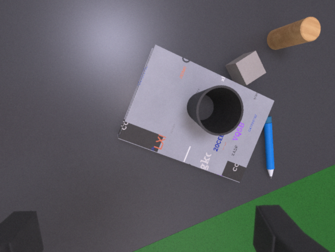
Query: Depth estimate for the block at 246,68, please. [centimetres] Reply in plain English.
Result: Measured from the camera, the block at 246,68 is 41.8 cm away.
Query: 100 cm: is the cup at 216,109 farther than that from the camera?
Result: no
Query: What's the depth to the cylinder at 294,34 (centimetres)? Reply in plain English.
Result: Seen from the camera, the cylinder at 294,34 lies at a depth of 39.3 cm.
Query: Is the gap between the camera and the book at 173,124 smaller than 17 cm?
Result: no
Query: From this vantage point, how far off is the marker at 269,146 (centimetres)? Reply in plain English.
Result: The camera depth at the marker at 269,146 is 47.6 cm.
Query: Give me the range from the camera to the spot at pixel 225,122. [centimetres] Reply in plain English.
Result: From the lens, the spot at pixel 225,122 is about 37.5 cm away.
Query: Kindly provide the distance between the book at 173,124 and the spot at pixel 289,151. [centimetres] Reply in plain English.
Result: The real-world distance between the book at 173,124 and the spot at pixel 289,151 is approximately 24.6 cm.
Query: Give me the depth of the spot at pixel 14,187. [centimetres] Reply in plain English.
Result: The photo places the spot at pixel 14,187 at a depth of 40.5 cm.
